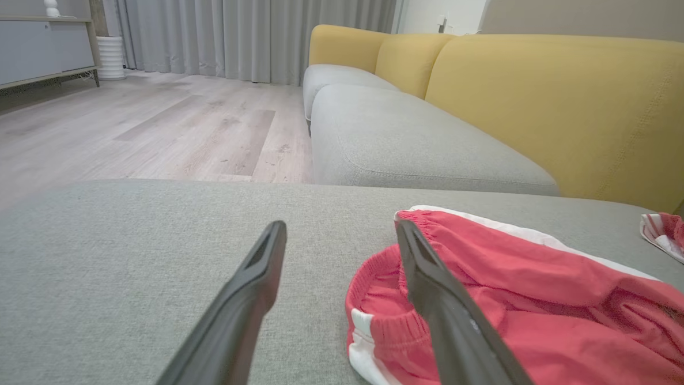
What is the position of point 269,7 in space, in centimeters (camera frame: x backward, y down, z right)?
(-305.7, -197.0, -77.4)

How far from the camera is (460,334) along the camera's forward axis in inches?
2.49

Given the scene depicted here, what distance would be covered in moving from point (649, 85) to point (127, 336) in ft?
3.032

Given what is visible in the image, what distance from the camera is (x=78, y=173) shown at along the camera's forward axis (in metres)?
1.043

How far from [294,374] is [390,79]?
7.347 feet

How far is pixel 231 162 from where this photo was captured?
1.309 m

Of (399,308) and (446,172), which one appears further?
(446,172)

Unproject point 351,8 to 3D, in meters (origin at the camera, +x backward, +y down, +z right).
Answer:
(-3.182, -2.033, 0.107)

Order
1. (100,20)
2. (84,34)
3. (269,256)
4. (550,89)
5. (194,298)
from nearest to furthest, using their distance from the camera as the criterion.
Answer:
(269,256), (194,298), (550,89), (84,34), (100,20)

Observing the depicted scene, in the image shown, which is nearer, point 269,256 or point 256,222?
point 269,256

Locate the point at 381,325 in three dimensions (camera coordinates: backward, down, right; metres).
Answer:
(-0.150, 0.073, 0.021)

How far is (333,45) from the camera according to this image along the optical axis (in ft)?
8.361

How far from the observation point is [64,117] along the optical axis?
155.9cm

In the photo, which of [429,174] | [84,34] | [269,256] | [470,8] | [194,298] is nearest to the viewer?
[269,256]

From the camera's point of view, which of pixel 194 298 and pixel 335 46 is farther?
pixel 335 46

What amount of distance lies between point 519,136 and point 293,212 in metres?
0.849

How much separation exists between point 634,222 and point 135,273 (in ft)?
2.167

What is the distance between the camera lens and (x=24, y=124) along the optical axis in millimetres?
1395

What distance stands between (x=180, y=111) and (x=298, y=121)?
2.617ft

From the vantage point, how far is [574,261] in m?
0.193

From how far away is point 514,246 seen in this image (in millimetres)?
210

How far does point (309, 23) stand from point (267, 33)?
476mm

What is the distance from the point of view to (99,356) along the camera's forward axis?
156mm
